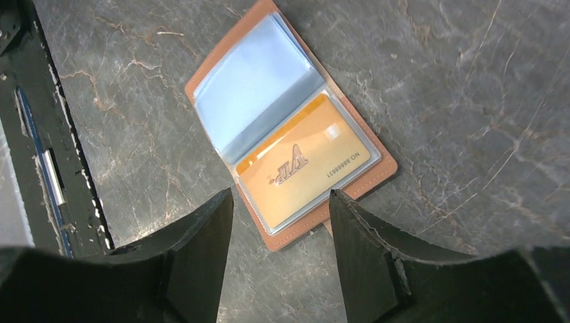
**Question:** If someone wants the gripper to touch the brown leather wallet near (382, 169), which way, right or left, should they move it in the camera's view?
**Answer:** Right

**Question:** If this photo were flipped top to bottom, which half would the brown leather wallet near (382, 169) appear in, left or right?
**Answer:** Right

